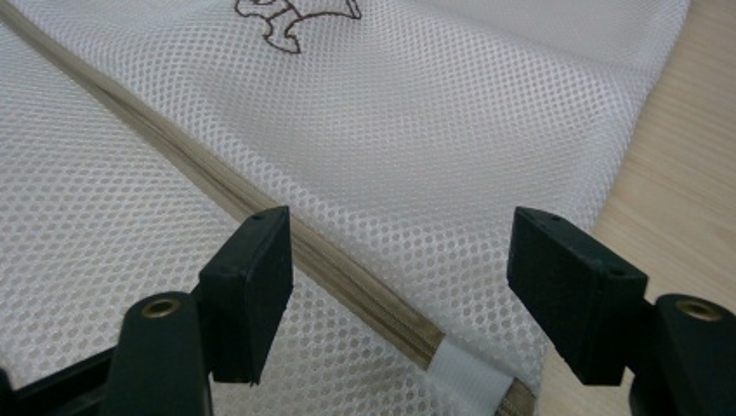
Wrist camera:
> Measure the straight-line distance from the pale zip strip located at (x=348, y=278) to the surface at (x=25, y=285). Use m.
0.116 m
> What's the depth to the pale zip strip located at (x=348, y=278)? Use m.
0.142 m
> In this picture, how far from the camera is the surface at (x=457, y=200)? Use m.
0.171 m
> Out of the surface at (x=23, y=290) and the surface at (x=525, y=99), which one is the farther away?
the surface at (x=525, y=99)
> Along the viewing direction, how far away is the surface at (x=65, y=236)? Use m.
0.146 m
